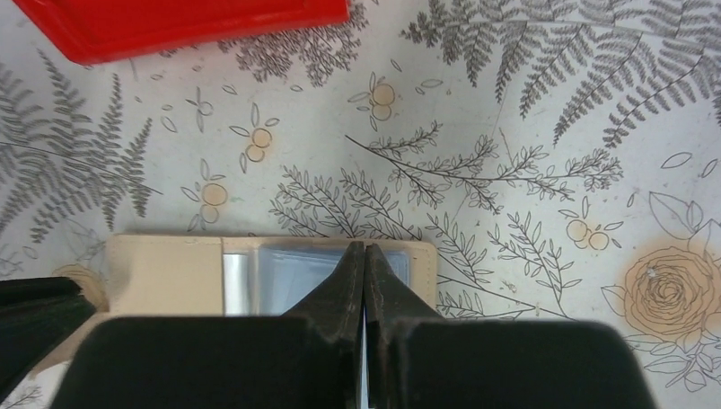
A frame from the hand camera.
The camera sees the point at x=612, y=324 at a depth of 171 millimeters.
Seen from the camera, the red bin seen at x=180, y=16 lies at a depth of 150 millimeters.
From the lens, the sleeves seen at x=279, y=272 is about 186 millimeters away.
